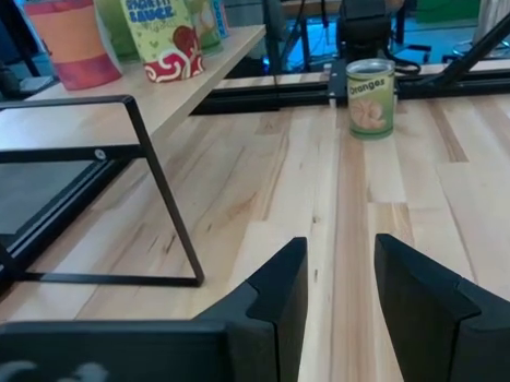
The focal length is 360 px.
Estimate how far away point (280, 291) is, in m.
0.068
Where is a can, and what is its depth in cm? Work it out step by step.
Pixel: (370, 71)
Edge pixels: (370, 59), (370, 138)
Apparent span = 138 - 59 = 79 px
Real span ≈ 10.9 cm
Depth = focal length * real span / apparent span = 360 * 10.9 / 79 = 49.7 cm
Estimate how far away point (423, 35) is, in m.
3.392
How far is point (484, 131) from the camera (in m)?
0.508
